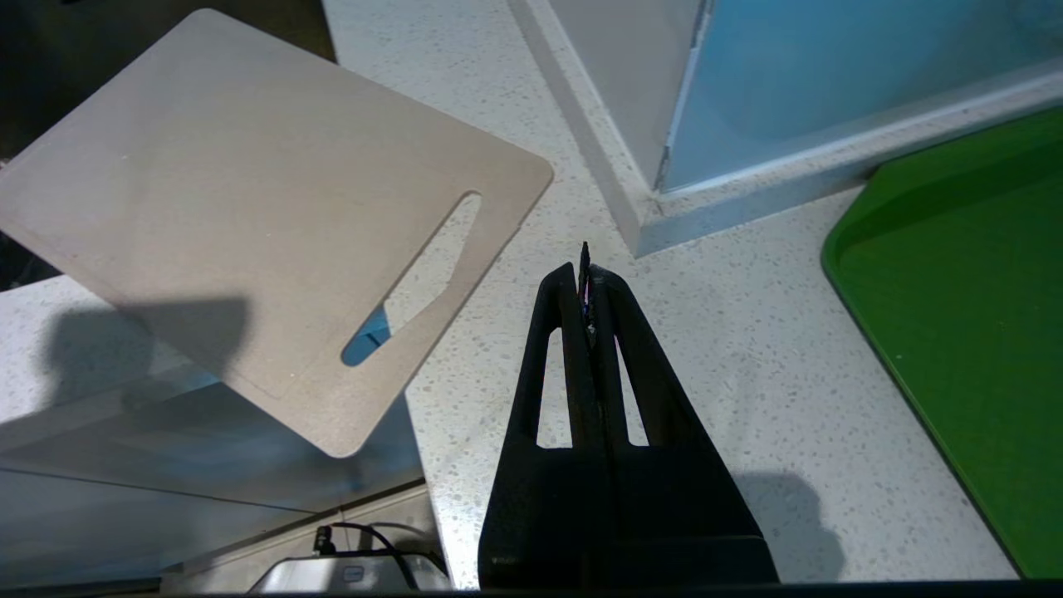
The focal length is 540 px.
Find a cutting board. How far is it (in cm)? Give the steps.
Pixel: (249, 207)
Opposite edges: (163, 340), (348, 71)
Size in the image = √((348 − 163)² + (340 − 71)²) = 326 px
Real size ≈ 24.7 cm
Distance = focal length × real size / size in the image = 540 × 24.7 / 326 = 40.9 cm
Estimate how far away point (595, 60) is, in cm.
33.9
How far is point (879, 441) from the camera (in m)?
0.304
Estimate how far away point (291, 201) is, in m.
0.383
